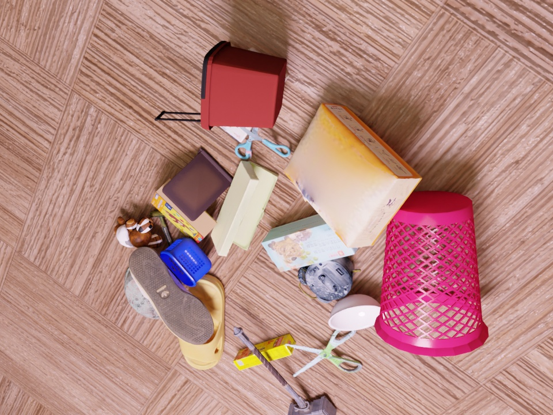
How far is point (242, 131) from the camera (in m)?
0.915
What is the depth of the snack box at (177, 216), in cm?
104.9
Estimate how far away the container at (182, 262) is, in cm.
109.0
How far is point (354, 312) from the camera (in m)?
0.996
